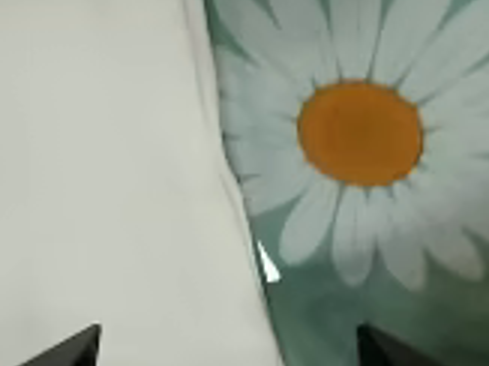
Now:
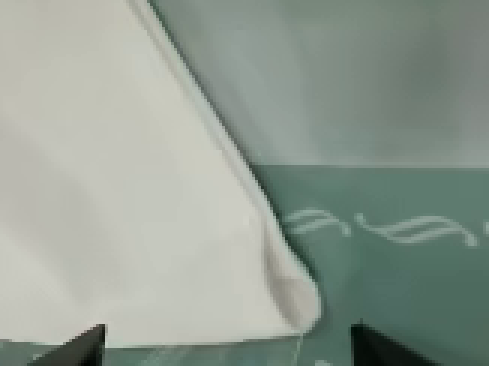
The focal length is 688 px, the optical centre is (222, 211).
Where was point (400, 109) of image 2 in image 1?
out of view
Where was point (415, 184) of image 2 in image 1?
out of view
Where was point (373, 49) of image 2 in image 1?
out of view
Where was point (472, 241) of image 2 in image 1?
out of view
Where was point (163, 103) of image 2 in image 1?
out of view
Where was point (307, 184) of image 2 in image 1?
out of view
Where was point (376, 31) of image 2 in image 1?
out of view
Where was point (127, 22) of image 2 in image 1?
out of view
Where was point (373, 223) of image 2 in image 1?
out of view
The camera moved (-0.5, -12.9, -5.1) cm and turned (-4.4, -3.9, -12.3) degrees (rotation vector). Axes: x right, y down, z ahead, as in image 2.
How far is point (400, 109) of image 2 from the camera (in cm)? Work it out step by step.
In image 1: out of view, so can't triangulate
Estimated depth ≈ 17.0 cm
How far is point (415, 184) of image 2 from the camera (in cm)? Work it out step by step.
In image 1: out of view, so can't triangulate
Estimated depth ≈ 18.0 cm
